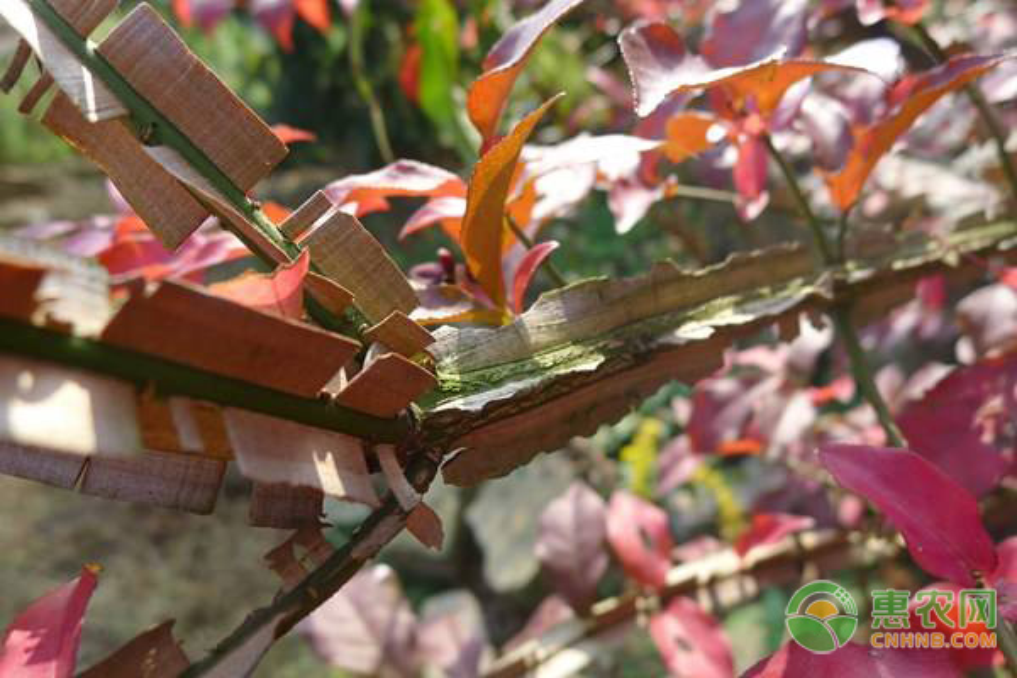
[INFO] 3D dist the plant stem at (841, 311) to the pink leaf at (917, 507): 56 millimetres
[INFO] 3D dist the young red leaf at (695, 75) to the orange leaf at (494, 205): 34 millimetres
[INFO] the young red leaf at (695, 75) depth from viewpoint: 177 millimetres
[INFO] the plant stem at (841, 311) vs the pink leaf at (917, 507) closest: the pink leaf
